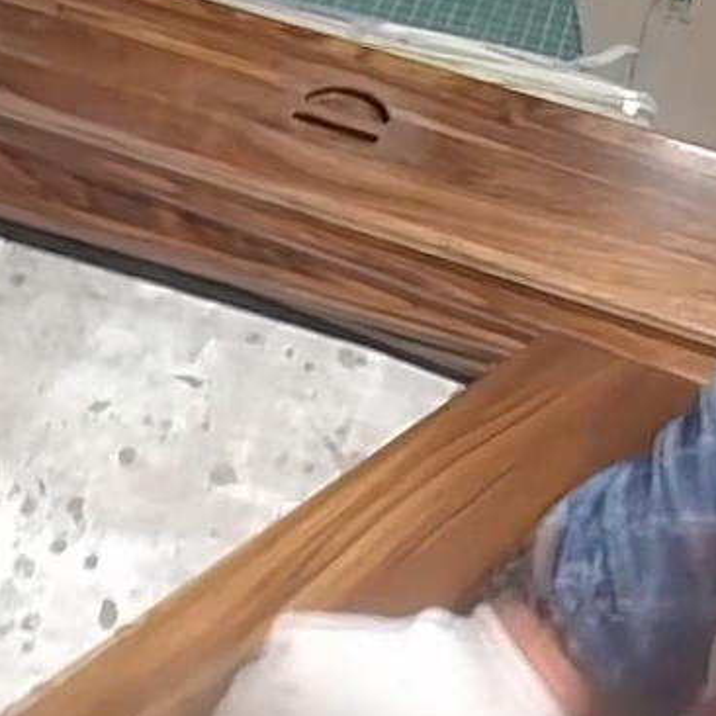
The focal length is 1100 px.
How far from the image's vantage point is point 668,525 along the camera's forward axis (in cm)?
39.1

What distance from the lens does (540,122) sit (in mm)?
792

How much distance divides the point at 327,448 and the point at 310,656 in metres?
0.30

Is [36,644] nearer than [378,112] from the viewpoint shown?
Yes

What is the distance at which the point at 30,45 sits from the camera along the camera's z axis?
79.5 cm

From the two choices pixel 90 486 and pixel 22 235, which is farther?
pixel 22 235

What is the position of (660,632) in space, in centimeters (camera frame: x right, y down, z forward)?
(10.3, 9.3, 38.1)

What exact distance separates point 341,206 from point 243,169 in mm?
74

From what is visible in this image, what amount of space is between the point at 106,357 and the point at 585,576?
1.389ft

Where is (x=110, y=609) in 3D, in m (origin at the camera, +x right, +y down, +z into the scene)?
(-0.138, 0.140, 0.640)

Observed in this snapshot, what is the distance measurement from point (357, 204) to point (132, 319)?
0.17m

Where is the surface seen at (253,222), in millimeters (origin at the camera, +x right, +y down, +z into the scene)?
(-69, -90, 727)

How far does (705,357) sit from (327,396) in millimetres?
242

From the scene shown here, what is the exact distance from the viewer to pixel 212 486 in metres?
0.69

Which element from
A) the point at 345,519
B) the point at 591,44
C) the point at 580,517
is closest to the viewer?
the point at 580,517

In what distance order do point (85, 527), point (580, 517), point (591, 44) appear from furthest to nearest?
1. point (591, 44)
2. point (85, 527)
3. point (580, 517)

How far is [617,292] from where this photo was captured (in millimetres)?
692

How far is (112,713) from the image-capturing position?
1.501ft

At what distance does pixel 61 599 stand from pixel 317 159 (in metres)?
0.32

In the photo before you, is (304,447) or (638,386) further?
(304,447)

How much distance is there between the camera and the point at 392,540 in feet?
1.72

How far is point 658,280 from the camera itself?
0.70 metres

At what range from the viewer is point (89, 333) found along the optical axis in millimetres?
741
